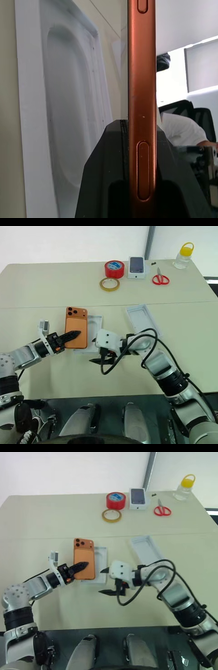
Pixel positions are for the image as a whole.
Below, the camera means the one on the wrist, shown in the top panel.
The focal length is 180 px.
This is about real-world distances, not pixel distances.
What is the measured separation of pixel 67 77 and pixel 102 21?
0.183 metres

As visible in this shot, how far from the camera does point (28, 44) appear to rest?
0.119m

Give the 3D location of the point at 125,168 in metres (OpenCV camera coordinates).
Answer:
(0.006, 0.021, 0.062)

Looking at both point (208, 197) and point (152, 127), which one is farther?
point (208, 197)

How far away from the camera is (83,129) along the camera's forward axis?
17.0cm

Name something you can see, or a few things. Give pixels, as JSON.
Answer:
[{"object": "insert", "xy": [63, 114]}]

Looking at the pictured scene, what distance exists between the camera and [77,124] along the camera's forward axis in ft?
0.533

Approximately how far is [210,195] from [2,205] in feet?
0.605

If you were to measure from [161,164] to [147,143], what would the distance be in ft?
0.034

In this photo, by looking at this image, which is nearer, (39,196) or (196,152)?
(39,196)

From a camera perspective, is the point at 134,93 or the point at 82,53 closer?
the point at 134,93

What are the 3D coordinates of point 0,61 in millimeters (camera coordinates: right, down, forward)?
(-60, -27, 100)

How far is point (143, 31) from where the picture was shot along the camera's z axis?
0.203 feet

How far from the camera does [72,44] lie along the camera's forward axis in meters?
0.185

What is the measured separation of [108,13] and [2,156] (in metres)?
0.335

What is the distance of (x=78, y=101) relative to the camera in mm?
174

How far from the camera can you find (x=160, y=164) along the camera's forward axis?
62 millimetres

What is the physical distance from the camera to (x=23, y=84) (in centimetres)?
10.9
